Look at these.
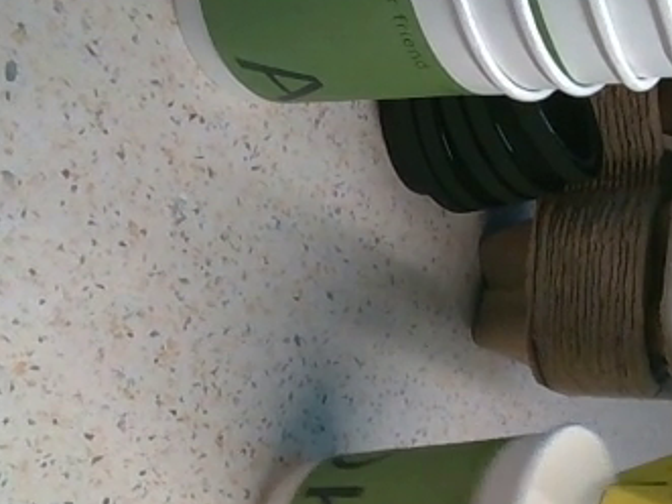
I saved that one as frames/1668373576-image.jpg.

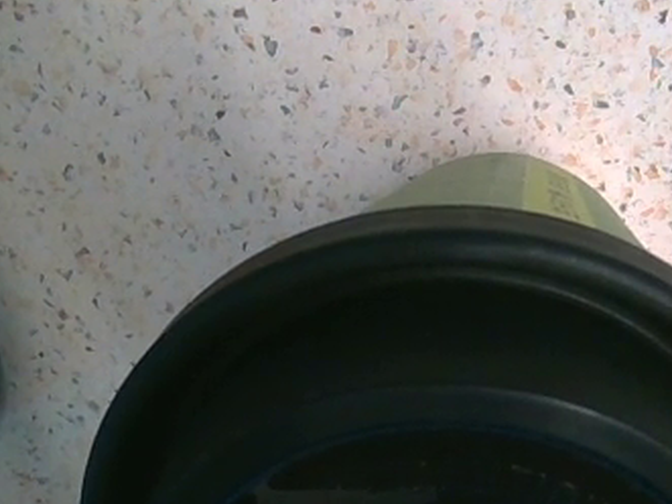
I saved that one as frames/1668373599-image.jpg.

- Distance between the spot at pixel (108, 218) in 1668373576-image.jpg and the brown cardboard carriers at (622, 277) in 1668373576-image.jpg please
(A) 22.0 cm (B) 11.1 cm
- A
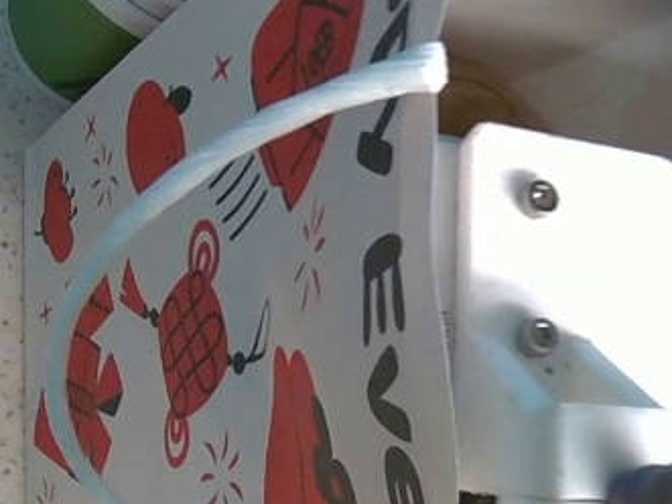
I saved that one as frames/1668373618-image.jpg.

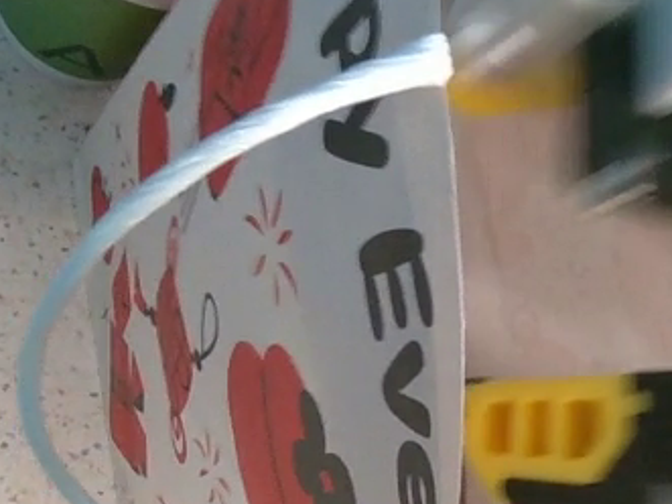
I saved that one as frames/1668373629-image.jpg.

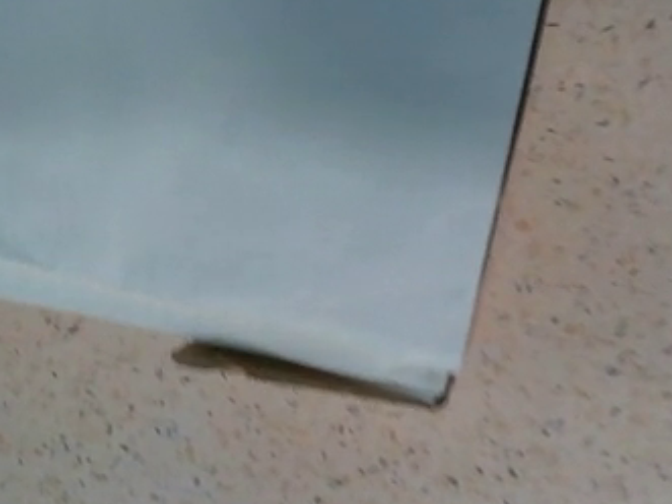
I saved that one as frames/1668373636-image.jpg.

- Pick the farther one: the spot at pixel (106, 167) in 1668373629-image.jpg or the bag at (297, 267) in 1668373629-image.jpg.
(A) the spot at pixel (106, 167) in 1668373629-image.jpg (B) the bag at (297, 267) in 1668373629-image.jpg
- A
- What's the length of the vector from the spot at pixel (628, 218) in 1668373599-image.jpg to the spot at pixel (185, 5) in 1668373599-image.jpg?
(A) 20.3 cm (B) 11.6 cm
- B
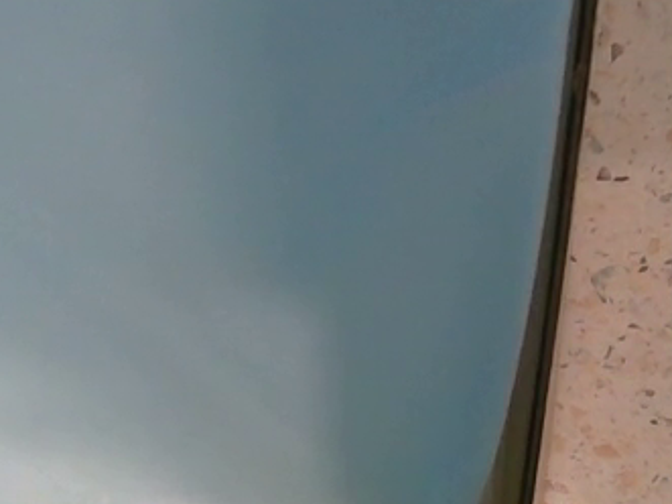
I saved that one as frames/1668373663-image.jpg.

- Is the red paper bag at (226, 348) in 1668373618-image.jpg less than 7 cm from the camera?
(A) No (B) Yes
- A
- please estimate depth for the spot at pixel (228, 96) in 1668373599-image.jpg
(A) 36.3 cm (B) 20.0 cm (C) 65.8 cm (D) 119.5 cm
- B
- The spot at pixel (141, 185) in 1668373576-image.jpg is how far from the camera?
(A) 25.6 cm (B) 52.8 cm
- A
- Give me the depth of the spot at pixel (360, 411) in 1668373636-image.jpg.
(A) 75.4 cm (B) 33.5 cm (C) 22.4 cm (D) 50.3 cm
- C
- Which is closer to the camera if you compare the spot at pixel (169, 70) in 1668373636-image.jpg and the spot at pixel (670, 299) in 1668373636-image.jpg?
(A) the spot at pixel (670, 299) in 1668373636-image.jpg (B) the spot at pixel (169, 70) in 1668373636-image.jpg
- B
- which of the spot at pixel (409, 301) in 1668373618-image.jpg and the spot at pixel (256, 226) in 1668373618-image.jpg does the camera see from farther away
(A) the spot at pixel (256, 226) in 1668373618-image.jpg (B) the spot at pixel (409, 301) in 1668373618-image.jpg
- A
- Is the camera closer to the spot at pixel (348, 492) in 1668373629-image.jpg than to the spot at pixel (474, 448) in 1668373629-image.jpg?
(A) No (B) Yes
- B
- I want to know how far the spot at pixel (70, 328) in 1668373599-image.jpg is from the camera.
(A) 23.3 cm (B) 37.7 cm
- A
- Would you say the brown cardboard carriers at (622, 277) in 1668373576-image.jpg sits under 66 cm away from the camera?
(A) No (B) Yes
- B
